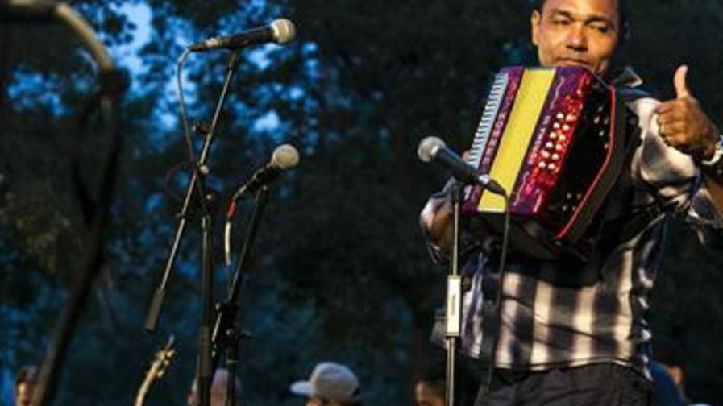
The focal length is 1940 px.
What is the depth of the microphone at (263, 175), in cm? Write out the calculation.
Edges: (232, 196), (300, 151)
Actual span across the line of sight ≈ 20.7 cm
Span in the image = √((300 - 232)² + (196 - 151)²) = 82 px
Depth = focal length × actual span / span in the image = 1940 × 20.7 / 82 = 489.7 cm
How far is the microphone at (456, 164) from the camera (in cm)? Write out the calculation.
Edges: (417, 146), (507, 193)
Actual span across the line of sight ≈ 21.8 cm
Span in the image = √((507 - 417)² + (193 - 146)²) = 102 px
Depth = focal length × actual span / span in the image = 1940 × 21.8 / 102 = 414.6 cm
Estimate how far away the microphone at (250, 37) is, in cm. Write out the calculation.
Edges: (188, 46), (297, 33)
Actual span across the line of sight ≈ 28.5 cm
Span in the image = √((297 - 188)² + (46 - 33)²) = 110 px
Depth = focal length × actual span / span in the image = 1940 × 28.5 / 110 = 502.6 cm
